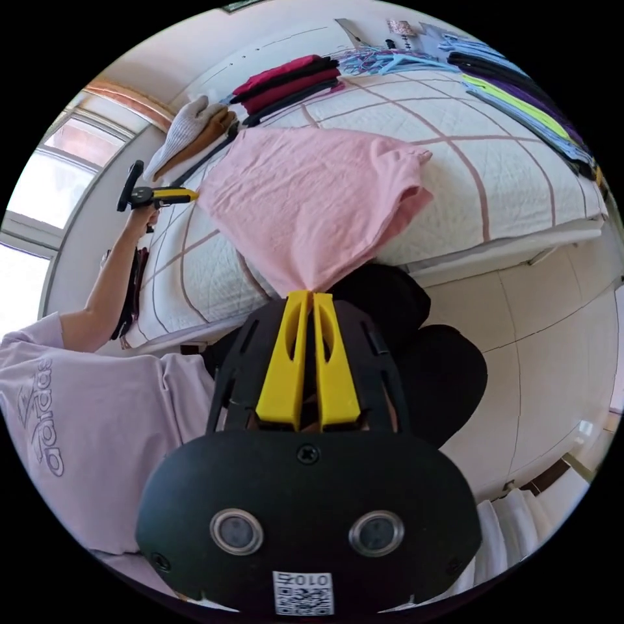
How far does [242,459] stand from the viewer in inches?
1.68

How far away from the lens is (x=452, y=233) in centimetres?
19.3

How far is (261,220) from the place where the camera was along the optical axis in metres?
0.236

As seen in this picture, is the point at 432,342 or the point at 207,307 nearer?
the point at 432,342

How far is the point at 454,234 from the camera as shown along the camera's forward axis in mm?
193

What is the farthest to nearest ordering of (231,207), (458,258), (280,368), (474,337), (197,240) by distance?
(474,337), (197,240), (231,207), (458,258), (280,368)

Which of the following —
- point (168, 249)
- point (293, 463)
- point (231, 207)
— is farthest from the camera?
point (168, 249)

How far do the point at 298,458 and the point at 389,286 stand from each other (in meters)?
0.219

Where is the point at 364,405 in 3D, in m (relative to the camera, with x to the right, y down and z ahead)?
(0.019, 0.032, 0.063)

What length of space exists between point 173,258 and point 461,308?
0.967m

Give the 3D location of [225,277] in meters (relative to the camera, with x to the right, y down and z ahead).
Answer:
(-0.154, -0.073, 0.293)

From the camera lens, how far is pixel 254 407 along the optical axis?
62 mm

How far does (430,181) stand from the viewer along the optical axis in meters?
0.160

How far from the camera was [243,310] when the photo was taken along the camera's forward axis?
350 millimetres

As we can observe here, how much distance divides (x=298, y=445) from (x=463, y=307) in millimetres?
805

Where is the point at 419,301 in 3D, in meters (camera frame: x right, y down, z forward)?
(0.141, -0.024, 0.218)

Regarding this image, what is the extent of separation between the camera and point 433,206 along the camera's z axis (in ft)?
0.570

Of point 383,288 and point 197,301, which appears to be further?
point 197,301

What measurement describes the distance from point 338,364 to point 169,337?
0.621 metres

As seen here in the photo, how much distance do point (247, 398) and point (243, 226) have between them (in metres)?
0.267

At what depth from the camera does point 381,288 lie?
22.1cm

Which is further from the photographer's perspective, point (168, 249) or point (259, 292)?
point (168, 249)
